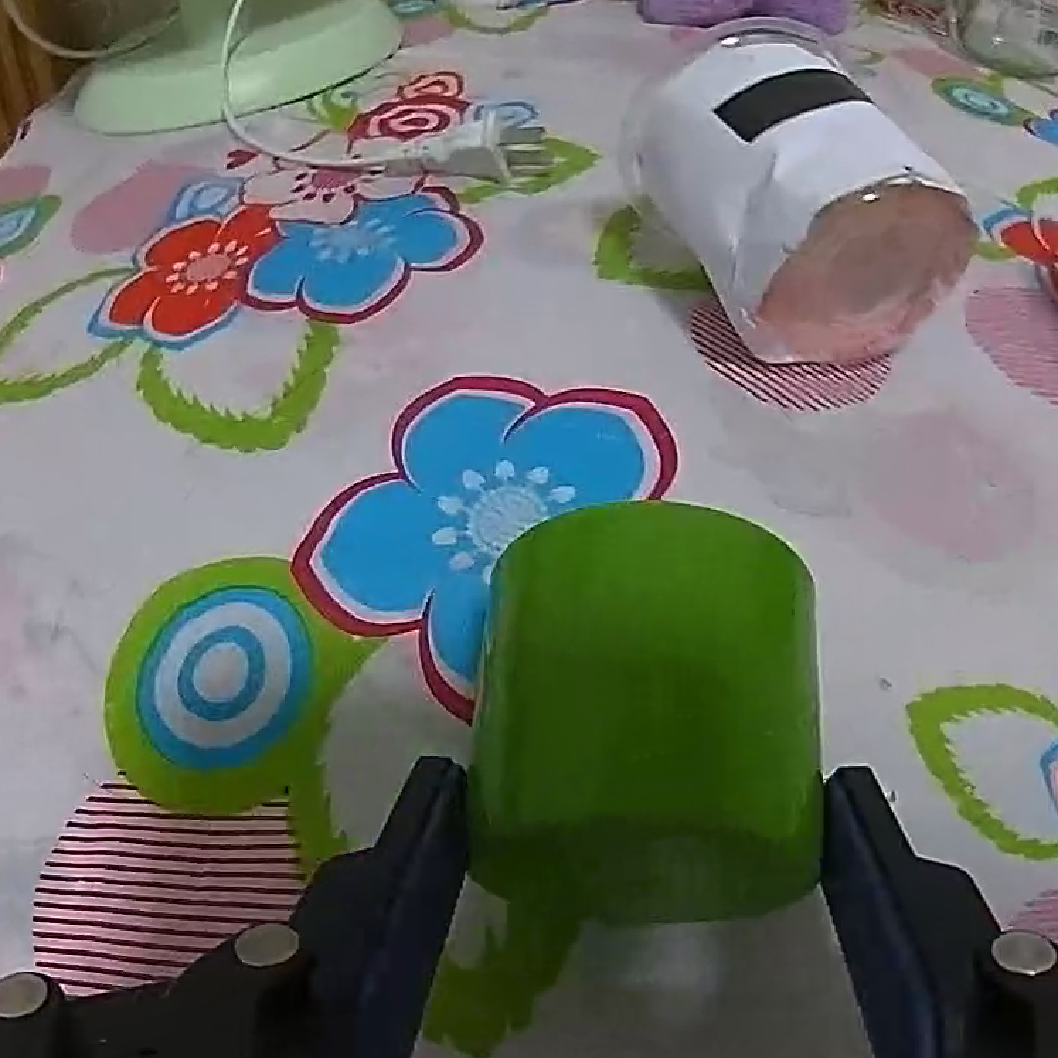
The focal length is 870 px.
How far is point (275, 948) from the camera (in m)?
0.075
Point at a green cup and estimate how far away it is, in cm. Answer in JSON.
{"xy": [646, 778], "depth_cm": 9.9}
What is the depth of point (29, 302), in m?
0.230
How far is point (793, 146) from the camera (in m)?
0.178
